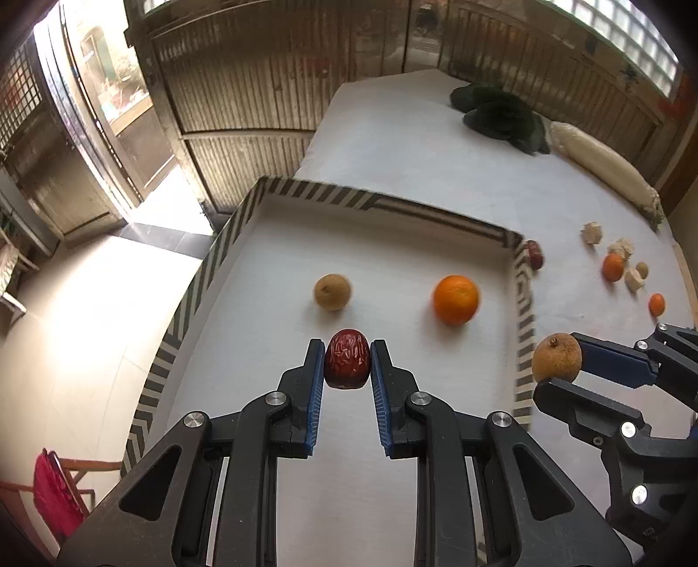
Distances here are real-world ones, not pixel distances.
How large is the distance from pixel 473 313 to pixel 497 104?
0.351 meters

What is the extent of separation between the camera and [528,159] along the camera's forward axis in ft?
0.974

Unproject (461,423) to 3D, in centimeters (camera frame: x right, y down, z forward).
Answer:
(3.7, 4.4, 7.1)

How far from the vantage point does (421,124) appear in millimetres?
321

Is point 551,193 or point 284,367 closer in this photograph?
point 284,367

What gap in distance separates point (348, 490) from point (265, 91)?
2.670 feet

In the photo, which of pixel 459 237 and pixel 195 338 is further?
pixel 459 237

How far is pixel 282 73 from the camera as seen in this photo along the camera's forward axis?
1.684ft

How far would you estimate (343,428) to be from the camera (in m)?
0.147

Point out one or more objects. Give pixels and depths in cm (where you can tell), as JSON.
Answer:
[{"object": "brown longan", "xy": [333, 291], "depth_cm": 17.1}, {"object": "white radish", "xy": [602, 166]}, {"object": "striped-rim tray", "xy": [380, 203], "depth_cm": 20.0}, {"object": "red date", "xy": [347, 359], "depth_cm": 10.9}, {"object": "orange", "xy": [455, 299], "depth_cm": 16.1}]

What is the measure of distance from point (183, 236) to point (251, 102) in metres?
0.913

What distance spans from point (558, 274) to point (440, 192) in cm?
14.8

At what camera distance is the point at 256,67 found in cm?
50.1

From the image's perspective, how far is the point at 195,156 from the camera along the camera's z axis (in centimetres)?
82.9

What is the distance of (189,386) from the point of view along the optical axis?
154mm

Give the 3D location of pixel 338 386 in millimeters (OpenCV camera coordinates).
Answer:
(-3, 43, 109)

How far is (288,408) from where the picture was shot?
0.247 ft

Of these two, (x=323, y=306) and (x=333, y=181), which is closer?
(x=323, y=306)
